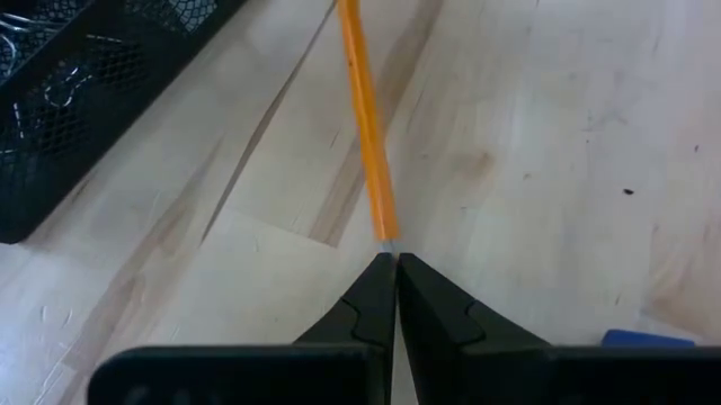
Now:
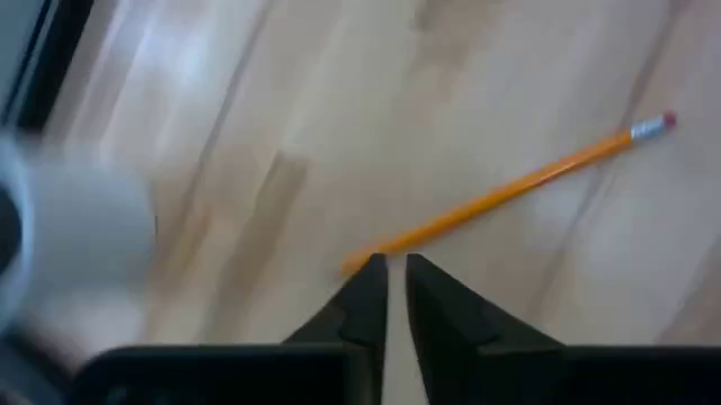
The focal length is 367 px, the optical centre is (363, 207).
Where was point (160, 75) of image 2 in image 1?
out of view
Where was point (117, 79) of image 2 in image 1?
out of view
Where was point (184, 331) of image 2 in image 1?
out of view
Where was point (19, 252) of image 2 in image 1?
out of view
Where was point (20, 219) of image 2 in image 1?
out of view
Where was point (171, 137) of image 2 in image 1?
out of view
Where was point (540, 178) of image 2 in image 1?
out of view
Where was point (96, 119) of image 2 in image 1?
out of view
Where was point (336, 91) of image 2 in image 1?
out of view
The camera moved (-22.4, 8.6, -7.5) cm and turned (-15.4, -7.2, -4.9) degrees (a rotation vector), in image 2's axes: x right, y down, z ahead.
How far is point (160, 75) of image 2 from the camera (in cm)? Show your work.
Same point in image 1: out of view, so can't triangulate
Depth by eye ≈ 24.6 cm
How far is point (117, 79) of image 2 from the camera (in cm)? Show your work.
Same point in image 1: out of view, so can't triangulate
Depth by eye ≈ 25.3 cm
